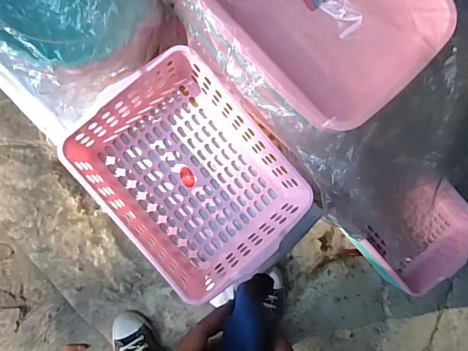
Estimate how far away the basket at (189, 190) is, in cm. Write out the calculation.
Edges: (110, 87), (268, 268)
Actual span ≈ 35.4 cm
Apparent span = √((268 − 110)² + (268 − 87)²) = 240 px
Focal length ≈ 410 px
Distance from the camera = focal length × actual span ÷ apparent span = 410 × 35.4 ÷ 240 = 60.5 cm
